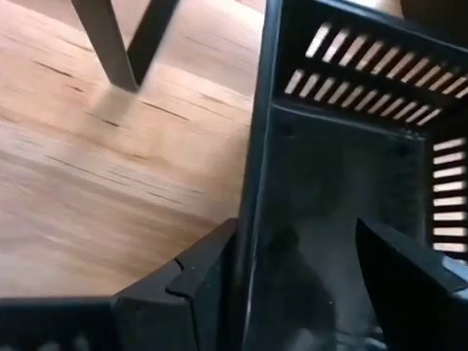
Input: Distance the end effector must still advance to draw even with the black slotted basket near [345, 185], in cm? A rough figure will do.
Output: 4 centimeters ahead.
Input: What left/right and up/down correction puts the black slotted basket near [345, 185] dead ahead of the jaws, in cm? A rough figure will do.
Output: It needs 2 centimeters to the right and 0 centimeters up.
